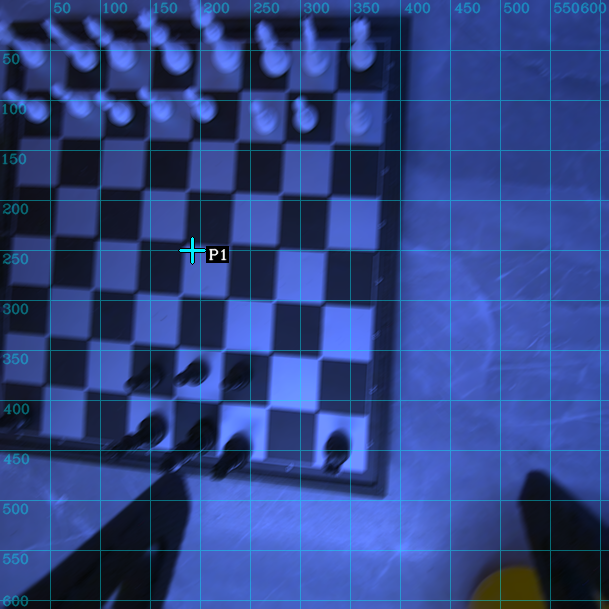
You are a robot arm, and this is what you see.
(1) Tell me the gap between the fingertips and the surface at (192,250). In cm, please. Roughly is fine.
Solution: 21
